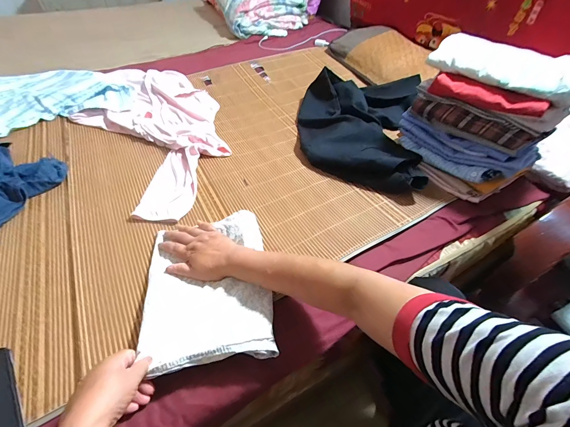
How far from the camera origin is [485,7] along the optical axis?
3.238 ft

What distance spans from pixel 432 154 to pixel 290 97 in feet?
1.883

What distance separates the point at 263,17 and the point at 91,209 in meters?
1.258

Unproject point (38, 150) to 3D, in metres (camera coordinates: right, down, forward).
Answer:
(-0.658, -0.168, 0.739)

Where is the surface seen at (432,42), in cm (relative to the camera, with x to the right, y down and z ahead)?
(63.5, -73.9, 119.3)

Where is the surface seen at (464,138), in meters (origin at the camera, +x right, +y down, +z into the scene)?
(0.417, -0.174, 0.642)

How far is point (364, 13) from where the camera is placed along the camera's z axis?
1415mm

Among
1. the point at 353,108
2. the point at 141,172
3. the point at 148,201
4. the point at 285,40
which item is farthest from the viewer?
the point at 285,40

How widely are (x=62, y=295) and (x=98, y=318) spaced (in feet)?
0.278

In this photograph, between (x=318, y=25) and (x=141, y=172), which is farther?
(x=318, y=25)

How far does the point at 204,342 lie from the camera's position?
1.355 ft

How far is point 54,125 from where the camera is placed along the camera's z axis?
2.725ft

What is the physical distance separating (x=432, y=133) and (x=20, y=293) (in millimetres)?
925

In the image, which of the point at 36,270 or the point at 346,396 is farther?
the point at 346,396

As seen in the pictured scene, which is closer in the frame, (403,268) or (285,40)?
(403,268)

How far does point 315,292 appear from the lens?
0.401m

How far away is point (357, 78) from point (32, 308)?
1.225 metres

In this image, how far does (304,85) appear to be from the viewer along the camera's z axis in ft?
3.614

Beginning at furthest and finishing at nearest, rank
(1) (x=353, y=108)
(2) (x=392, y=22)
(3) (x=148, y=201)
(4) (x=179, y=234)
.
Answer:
(2) (x=392, y=22) → (1) (x=353, y=108) → (3) (x=148, y=201) → (4) (x=179, y=234)

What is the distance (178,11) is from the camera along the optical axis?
1.410 m

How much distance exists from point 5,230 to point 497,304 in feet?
3.420

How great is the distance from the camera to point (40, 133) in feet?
2.620

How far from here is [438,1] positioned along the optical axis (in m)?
1.115
